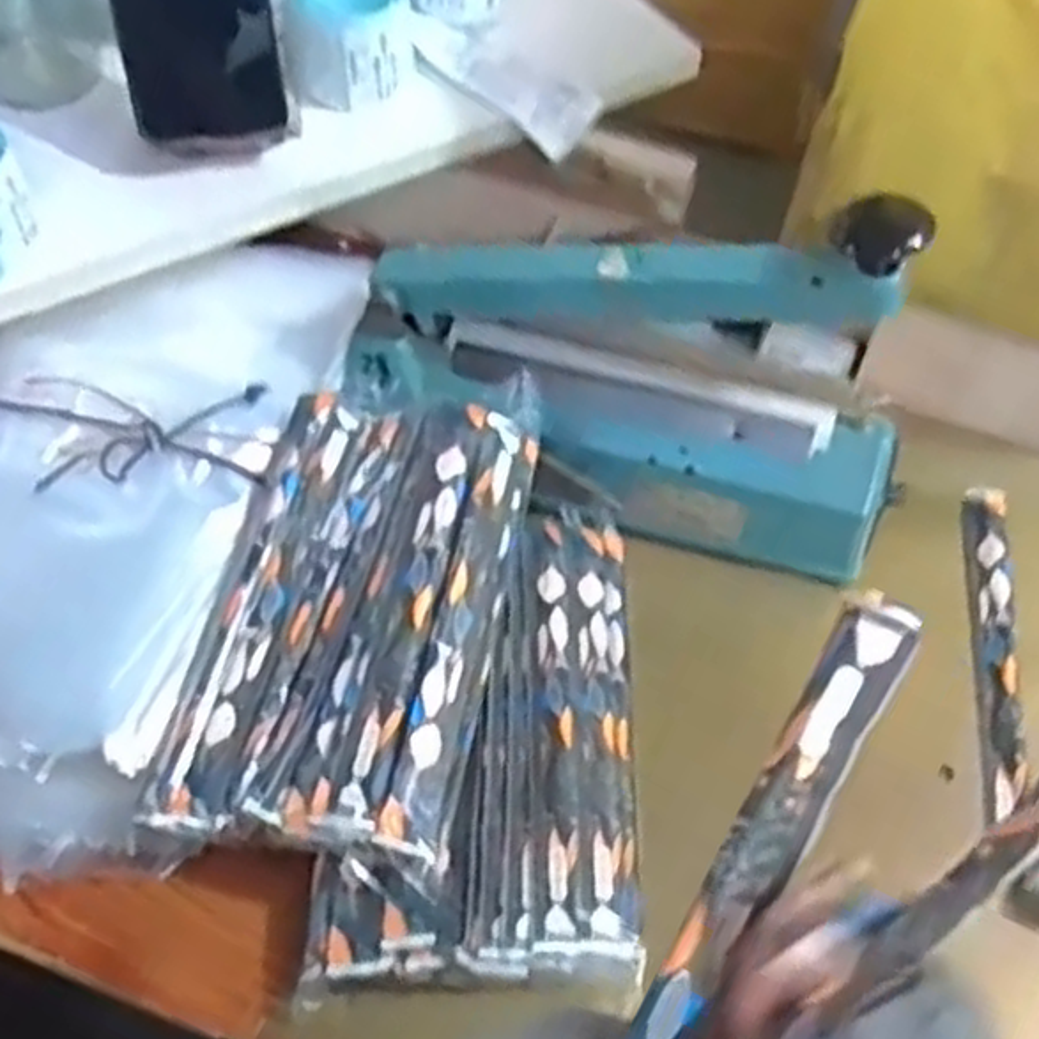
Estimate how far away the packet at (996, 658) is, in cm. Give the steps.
Edge pixels: (981, 489), (1007, 816)
True span ≈ 18.0 cm
Apparent span = √((1007 - 981)² + (816 - 489)²) = 328 px
Focal length ≈ 1180 px
Distance from the camera = focal length · true span / apparent span = 1180 · 18.0 / 328 = 64.8 cm
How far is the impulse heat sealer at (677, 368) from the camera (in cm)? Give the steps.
Edge pixels: (347, 357), (865, 357)
True span ≈ 26.9 cm
Apparent span = 865 - 347 = 518 px
Distance from the camera = focal length · true span / apparent span = 1180 · 26.9 / 518 = 61.3 cm
